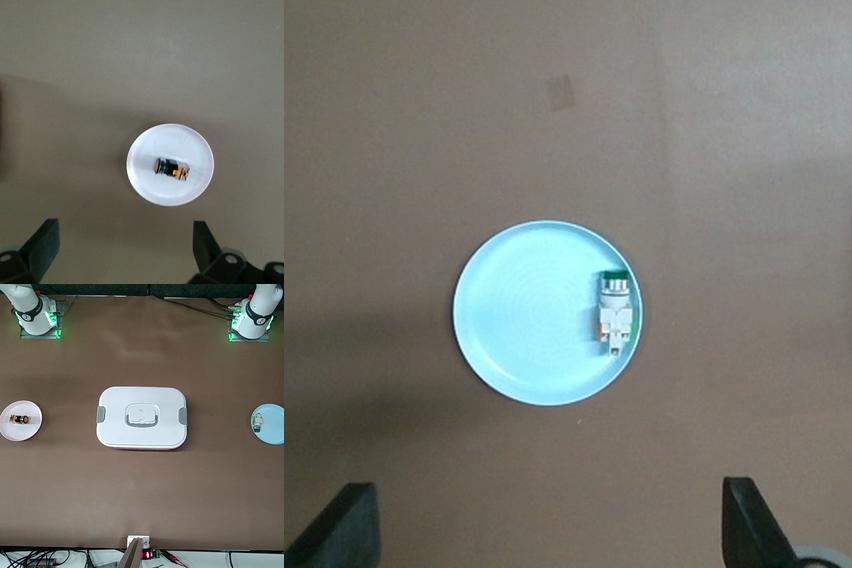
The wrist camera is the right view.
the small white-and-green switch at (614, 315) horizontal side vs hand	Right.
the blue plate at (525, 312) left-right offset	0.06 metres left.
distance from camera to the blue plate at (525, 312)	0.58 metres.
